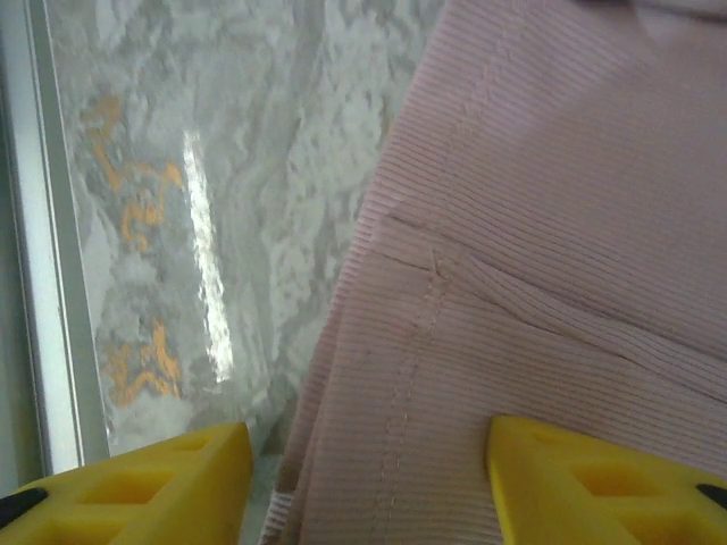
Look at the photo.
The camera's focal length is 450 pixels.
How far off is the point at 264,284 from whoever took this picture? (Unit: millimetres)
99 millimetres
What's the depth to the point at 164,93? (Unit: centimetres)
10.1 centimetres
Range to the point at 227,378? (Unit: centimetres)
9.8 centimetres
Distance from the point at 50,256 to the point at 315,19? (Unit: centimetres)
8.2 centimetres
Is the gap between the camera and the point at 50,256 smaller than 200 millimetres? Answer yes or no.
yes
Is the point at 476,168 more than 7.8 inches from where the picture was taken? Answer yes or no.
no
